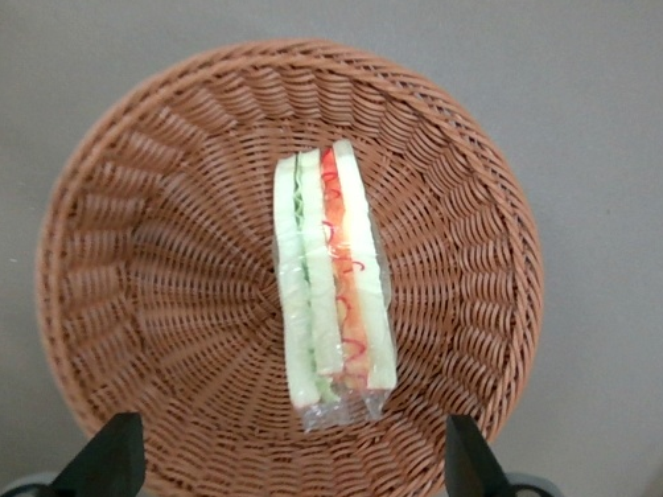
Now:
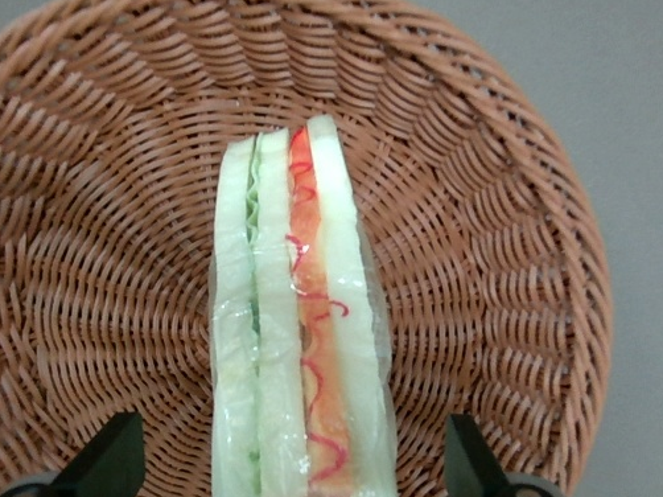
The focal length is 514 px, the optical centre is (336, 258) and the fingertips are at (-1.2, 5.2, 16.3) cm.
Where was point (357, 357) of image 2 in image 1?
[370, 293]
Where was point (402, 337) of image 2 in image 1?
[401, 295]
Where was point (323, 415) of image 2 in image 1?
[351, 328]
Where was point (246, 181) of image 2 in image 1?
[293, 186]
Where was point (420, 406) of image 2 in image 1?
[415, 345]
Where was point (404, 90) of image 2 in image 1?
[399, 121]
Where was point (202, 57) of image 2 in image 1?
[259, 100]
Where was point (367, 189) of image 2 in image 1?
[374, 189]
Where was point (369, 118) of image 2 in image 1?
[375, 139]
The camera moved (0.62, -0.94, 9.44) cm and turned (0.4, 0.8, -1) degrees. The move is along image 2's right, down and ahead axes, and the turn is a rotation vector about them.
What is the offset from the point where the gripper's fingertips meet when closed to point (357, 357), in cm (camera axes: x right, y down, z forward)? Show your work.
Same point in image 1: (370, 293)
Lens distortion: small
Corrected for the turn = (370, 293) rotated by (-0.4, -0.8, 1) degrees = (362, 297)
Shift in y = 297 - 357 = -60 px
Pixels from centre = 297 - 258 = 39 px
Depth = (focal length * move down - pixels from centre * move ahead) / shift = (514 * (-0.94) - 39 * 9.44) / (-60) = (-483.16 - 368.16) / (-60) = -851.32 / (-60) = 14.2 cm
Right of the camera = (x - centre x) * depth / focal length = (357 - 336) * 14.2 / 514 = 0.6 cm
Down from the camera = (y - centre y) * depth / focal length = (357 - 258) * 14.2 / 514 = 2.7 cm
From the fingertips = (right, down, depth) - fingertips = (0.6, 2.7, 14.2) - (-1.2, 5.2, 16.3) = (1.8, -2.5, -2.1) cm
If I closed now, would that point be between the fingertips? no
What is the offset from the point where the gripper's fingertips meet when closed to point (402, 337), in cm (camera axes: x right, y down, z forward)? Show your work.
Same point in image 1: (401, 295)
Lens distortion: small
Corrected for the turn = (401, 295) rotated by (-0.4, -0.8, 1) degrees = (393, 300)
Shift in y = 300 - 337 = -37 px
Pixels from centre = 300 - 258 = 42 px
Depth = (focal length * move down - pixels from centre * move ahead) / shift = (514 * (-0.94) - 42 * 9.44) / (-37) = (-483.16 - 396.48) / (-37) = -879.64 / (-37) = 23.8 cm
Right of the camera = (x - centre x) * depth / focal length = (402 - 336) * 23.8 / 514 = 3.1 cm
Down from the camera = (y - centre y) * depth / focal length = (337 - 258) * 23.8 / 514 = 3.7 cm
From the fingertips = (right, down, depth) - fingertips = (3.1, 3.7, 23.8) - (-1.2, 5.2, 16.3) = (4.3, -1.5, 7.5) cm
If I closed now, would that point be between the fingertips? no
